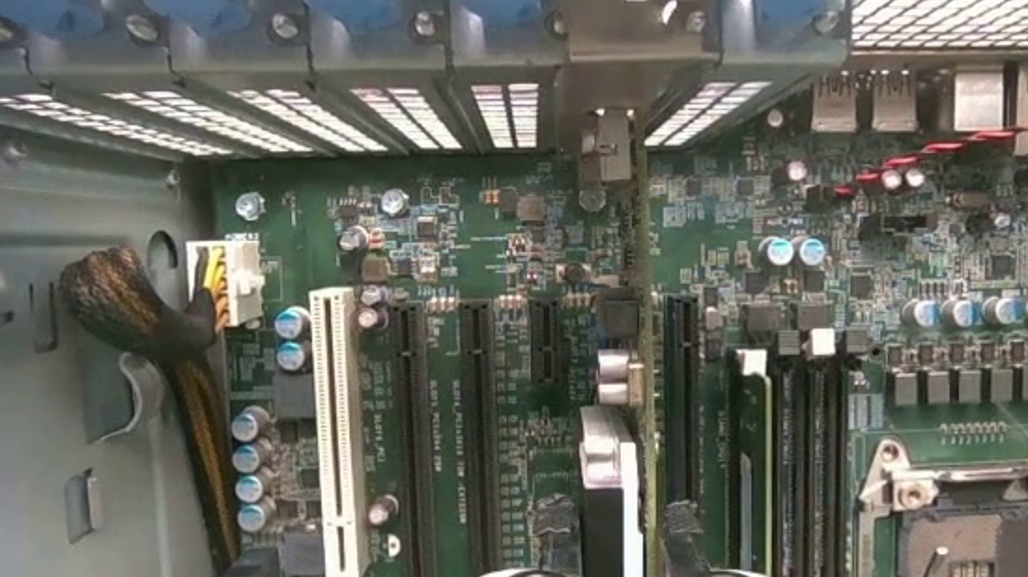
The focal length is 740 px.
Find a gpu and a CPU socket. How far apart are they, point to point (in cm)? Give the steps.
Gpu: at (610, 538), depth ≈ 14.1 cm
CPU socket: at (972, 546), depth ≈ 23.7 cm
Offset across the image ≈ 12.6 cm
Depth offset = 23.7 − 14.1 = 9.6 cm
Total distance = √(offset across the image² + depth offset²) = √(12.6² + 9.6²) = 15.8 cm
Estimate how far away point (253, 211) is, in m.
0.215
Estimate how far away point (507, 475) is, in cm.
22.7
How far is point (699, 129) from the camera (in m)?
0.185
